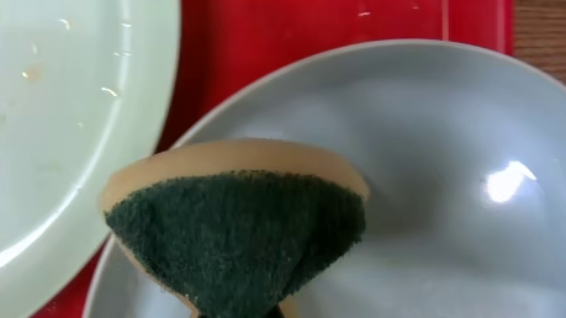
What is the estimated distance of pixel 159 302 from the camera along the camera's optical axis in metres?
0.12

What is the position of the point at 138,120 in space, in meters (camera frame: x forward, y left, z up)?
(0.109, 0.040, 0.011)

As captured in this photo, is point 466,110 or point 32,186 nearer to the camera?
point 32,186

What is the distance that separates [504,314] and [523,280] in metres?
0.01

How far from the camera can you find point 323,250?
8.3 cm

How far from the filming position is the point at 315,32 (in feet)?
0.45

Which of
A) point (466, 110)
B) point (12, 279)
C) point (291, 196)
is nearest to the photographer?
point (291, 196)

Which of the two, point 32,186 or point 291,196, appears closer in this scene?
point 291,196

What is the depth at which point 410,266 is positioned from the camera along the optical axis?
0.14m

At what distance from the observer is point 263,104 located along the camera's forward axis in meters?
0.12

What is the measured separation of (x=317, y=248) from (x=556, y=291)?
4.49 inches

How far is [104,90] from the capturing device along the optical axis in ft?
0.36

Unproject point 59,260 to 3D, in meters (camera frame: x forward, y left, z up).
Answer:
(0.103, 0.062, -0.028)

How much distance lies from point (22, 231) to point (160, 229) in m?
0.06

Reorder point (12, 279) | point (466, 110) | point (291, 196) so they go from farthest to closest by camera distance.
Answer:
point (466, 110) → point (12, 279) → point (291, 196)

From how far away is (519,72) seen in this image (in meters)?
0.12

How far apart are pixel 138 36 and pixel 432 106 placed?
0.298 feet

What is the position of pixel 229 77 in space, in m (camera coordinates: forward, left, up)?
(0.128, 0.017, 0.026)

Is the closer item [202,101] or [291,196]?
[291,196]

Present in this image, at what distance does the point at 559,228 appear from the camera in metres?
0.14

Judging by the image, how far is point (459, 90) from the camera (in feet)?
0.42

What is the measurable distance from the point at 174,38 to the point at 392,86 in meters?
0.07

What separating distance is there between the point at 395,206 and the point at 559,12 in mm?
115
